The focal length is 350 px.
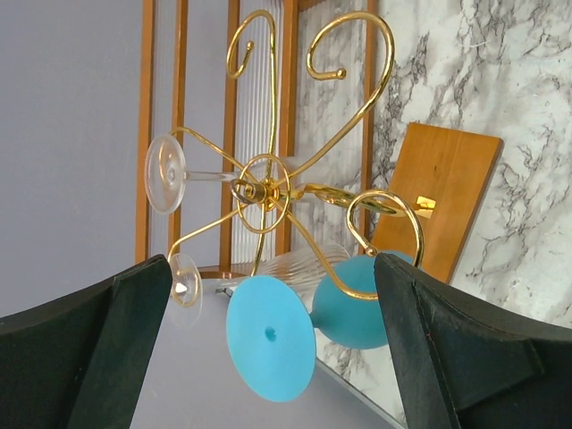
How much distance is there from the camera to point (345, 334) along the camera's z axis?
0.269m

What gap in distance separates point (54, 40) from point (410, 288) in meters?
0.618

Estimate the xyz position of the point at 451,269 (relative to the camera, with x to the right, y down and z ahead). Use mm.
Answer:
(211, 65, 454)

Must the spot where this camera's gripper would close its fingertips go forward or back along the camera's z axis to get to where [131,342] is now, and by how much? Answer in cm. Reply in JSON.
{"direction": "back", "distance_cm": 3.8}

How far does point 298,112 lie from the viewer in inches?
25.88

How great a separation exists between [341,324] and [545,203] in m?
0.298

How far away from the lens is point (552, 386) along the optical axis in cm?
5.4

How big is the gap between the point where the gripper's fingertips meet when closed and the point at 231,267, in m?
0.416

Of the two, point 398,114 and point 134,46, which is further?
point 134,46

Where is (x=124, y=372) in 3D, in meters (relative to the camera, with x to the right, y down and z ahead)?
(-0.051, 0.047, 0.107)

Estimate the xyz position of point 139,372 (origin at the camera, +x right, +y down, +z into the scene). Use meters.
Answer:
(-0.051, 0.052, 0.118)

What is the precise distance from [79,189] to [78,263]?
0.136 m

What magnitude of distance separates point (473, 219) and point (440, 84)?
0.623 feet

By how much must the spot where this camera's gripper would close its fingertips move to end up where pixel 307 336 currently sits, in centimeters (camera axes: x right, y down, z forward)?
(1.7, 4.5, 4.1)

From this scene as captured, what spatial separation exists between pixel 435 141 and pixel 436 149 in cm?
1.1

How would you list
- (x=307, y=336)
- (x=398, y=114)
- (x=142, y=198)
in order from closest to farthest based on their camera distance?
(x=307, y=336) < (x=142, y=198) < (x=398, y=114)

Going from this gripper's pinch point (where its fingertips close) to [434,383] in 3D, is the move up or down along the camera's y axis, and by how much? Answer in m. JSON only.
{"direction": "down", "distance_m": 0.025}

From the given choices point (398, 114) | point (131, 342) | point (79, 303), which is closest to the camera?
point (79, 303)

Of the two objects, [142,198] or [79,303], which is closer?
[79,303]

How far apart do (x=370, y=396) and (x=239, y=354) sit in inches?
16.05

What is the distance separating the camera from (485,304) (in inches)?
3.56

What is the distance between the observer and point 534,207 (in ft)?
1.317

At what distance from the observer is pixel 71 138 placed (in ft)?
1.835

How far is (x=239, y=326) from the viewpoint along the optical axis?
0.755ft

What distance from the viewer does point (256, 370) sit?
0.218 metres

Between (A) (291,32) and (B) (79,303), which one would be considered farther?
(A) (291,32)

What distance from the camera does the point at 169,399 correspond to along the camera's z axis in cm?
51.6
